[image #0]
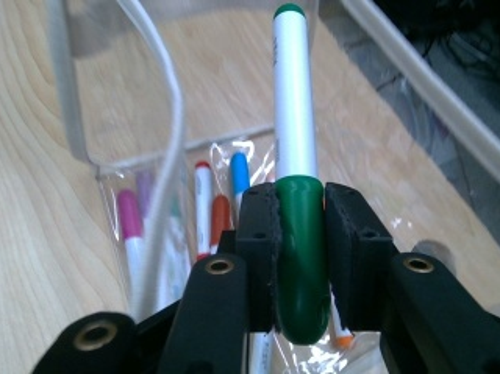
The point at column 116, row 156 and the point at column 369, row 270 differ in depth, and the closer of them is the point at column 369, row 270.
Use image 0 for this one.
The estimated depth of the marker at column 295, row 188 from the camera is 106 mm.
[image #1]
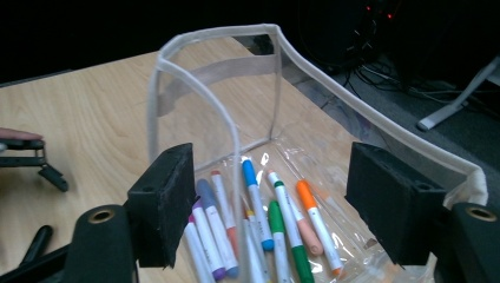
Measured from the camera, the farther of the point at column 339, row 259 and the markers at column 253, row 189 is the markers at column 253, row 189.
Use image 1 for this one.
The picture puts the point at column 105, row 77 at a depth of 506 mm.
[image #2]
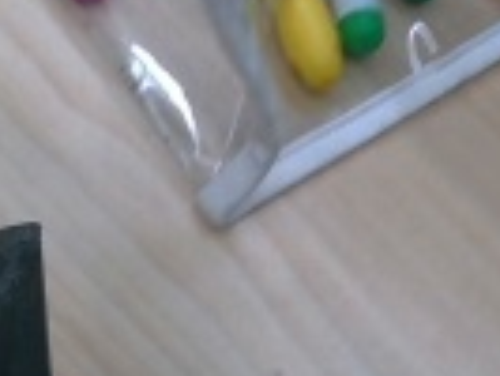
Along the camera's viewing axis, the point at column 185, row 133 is 232 mm out.
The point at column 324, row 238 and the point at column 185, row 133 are 49 mm apart.
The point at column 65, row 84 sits 230 mm from the camera.
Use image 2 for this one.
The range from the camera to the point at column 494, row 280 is 235 mm.
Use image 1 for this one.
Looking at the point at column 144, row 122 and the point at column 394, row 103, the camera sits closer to the point at column 144, row 122.
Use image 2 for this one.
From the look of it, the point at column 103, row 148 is 223 mm from the camera.
